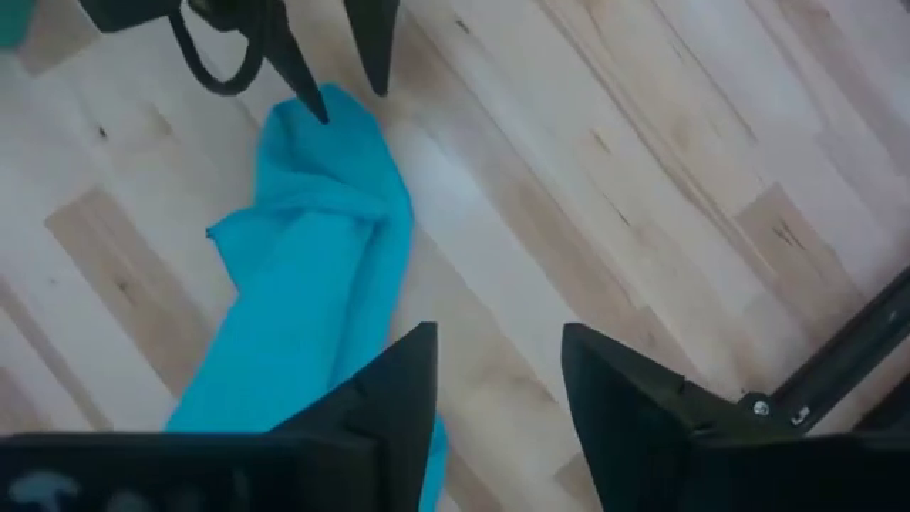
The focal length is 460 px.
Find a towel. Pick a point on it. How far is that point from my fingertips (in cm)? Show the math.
Where the fingertips would meet: at (500, 336), depth ≈ 10.9 cm
Towel: at (306, 313), depth ≈ 24.6 cm
Forward = object depth - fingertip depth = 24.6 - 10.9 = 13.7 cm
Right of the fingertips ≈ -9.0 cm
Down from the fingertips ≈ 1.1 cm
Total distance = √(forward² + right² + down²) = √(13.7² + (-9.0)² + 1.1²) = 16.4 cm
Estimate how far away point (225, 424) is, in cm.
24.3
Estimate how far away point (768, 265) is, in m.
0.317
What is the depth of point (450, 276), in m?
0.292
